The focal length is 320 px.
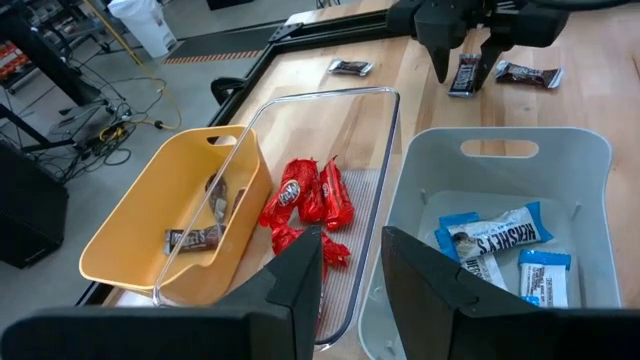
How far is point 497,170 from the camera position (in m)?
0.285

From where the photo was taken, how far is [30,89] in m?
3.853

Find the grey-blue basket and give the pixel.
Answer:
(530,150)

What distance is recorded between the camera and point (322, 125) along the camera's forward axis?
46.7 cm

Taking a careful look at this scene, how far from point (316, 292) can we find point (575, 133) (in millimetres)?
247

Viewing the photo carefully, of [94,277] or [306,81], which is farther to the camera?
[306,81]

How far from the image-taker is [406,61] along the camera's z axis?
0.504m

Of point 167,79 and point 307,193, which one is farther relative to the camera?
point 167,79

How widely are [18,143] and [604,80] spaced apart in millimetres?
3816

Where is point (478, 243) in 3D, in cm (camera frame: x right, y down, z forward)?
(12.5, 4.9, 25.8)

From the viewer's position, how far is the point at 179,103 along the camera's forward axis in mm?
2749

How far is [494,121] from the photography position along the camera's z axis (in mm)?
370

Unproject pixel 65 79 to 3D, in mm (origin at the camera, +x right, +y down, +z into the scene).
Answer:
(-2355, -947, 2933)

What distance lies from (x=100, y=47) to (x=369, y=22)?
4.805 meters

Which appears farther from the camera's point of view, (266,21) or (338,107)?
(266,21)

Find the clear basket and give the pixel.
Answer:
[375, 100]

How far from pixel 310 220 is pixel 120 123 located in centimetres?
307.7

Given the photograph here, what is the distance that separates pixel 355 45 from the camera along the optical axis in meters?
0.588

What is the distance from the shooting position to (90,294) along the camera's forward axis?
37.5 cm
